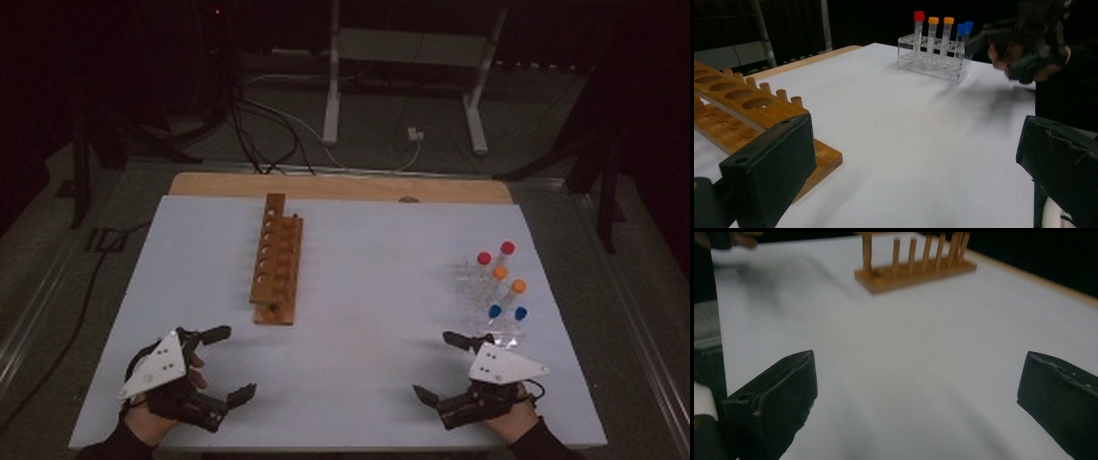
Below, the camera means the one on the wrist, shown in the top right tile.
Looking through the camera, point (939, 118) is about 33 centimetres away.
The distance from the camera to the wooden rack at (751, 104) is 18 centimetres.
In this image, the depth of point (1011, 103) is roughly 38 centimetres.
Point (901, 108) is more remote from the camera than point (792, 174) by 28 centimetres.
Point (947, 35) has a depth from the camera of 47 centimetres.
In this image, the depth of point (803, 158) is roughly 8 centimetres.
Along the camera's viewing axis, point (815, 74) is 47 centimetres out.
As the crow flies, the wooden rack at (751, 104) to point (803, 158) is 14 centimetres.
